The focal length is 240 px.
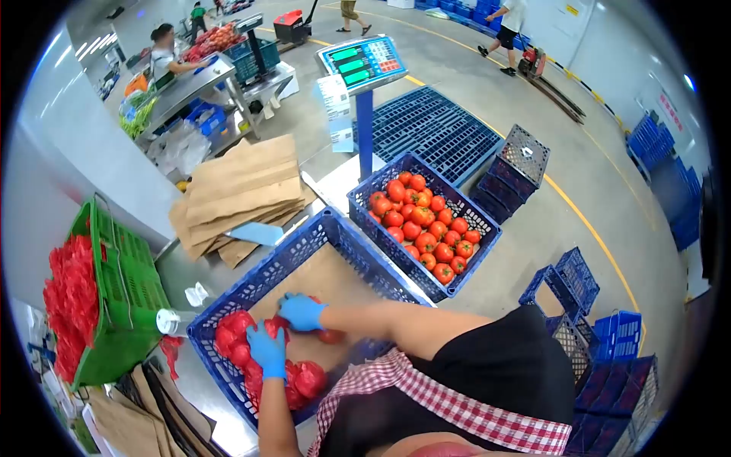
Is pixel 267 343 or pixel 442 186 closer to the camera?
pixel 267 343

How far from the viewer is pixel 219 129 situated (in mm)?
1749

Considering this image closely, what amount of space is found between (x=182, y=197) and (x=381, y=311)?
768mm

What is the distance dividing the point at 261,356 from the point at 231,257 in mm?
347

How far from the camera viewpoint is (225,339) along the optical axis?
0.491m

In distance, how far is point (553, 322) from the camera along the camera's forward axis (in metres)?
0.882

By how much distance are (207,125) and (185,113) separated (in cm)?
55.0

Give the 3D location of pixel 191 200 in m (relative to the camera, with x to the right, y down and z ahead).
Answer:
(-0.577, -0.089, 0.643)

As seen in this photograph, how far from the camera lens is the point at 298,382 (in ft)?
1.492

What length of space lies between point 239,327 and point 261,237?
281mm

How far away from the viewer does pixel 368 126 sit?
2.431ft

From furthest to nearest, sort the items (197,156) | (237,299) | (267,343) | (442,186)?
1. (197,156)
2. (442,186)
3. (237,299)
4. (267,343)

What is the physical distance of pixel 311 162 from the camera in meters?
1.886

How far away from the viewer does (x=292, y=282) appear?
60.7 centimetres

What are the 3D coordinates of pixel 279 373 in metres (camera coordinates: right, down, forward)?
(-0.174, 0.314, 0.409)

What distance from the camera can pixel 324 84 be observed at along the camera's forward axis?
0.472 m

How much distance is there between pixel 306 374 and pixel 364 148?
2.408 feet

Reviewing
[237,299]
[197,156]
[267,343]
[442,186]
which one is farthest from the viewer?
[197,156]

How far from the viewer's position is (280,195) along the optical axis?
2.153 ft

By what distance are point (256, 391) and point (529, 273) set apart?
6.090 ft

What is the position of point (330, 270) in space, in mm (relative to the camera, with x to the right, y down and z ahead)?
(-83, 121, 631)

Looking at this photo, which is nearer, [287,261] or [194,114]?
[287,261]

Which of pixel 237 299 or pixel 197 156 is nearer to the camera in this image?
pixel 237 299
